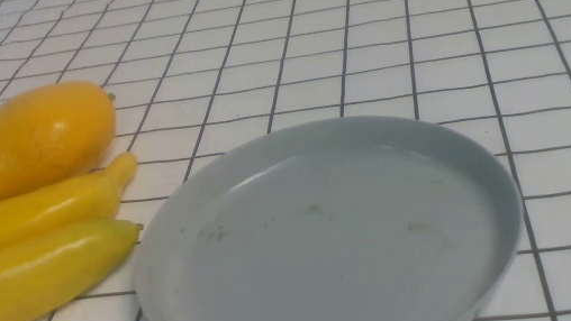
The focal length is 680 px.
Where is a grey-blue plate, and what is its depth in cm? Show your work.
Position in the image: (331, 250)
Edges: (134, 277), (519, 229)
Apparent size = sqrt((519 - 134)^2 + (277 - 229)^2) = 388 px
Real size: about 19.0 cm
Depth = focal length * real size / apparent size = 680 * 19.0 / 388 = 33.3 cm
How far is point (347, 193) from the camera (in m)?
0.388
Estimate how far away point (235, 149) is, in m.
0.410
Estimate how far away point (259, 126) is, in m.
0.463
